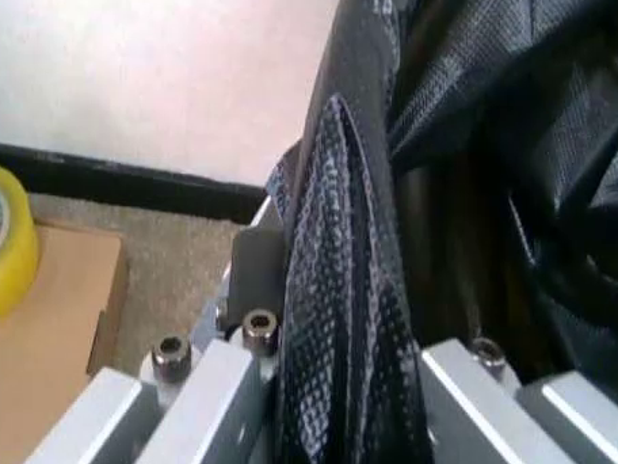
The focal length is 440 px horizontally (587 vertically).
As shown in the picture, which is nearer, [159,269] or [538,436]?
[538,436]

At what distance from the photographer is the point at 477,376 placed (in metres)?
0.079

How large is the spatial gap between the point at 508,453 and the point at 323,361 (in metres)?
0.032

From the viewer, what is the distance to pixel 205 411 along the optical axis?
7.0 centimetres

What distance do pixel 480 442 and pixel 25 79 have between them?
497 mm

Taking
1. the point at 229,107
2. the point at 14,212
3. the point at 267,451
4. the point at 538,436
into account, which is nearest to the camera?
the point at 538,436

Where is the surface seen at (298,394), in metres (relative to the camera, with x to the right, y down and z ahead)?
(-0.002, 0.023, 0.085)

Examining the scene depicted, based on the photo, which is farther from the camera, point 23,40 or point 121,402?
point 23,40

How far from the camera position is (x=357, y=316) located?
8.5 centimetres

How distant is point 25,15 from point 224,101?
0.199 m

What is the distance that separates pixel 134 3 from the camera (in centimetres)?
38.2

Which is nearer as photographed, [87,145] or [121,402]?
[121,402]

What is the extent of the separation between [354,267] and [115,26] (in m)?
0.393

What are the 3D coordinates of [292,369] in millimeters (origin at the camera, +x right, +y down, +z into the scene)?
(-3, 20, 86)

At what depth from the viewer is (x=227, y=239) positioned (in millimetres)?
543

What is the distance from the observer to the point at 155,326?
0.468m

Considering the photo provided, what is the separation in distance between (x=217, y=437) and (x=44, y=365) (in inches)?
14.49

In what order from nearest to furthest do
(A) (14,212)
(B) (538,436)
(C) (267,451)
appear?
(B) (538,436)
(C) (267,451)
(A) (14,212)

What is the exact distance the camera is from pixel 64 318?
387 mm

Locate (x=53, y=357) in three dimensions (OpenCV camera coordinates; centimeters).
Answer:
(-22.7, 8.4, 36.6)

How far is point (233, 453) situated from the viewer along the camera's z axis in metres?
0.077

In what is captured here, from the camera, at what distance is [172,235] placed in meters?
0.526
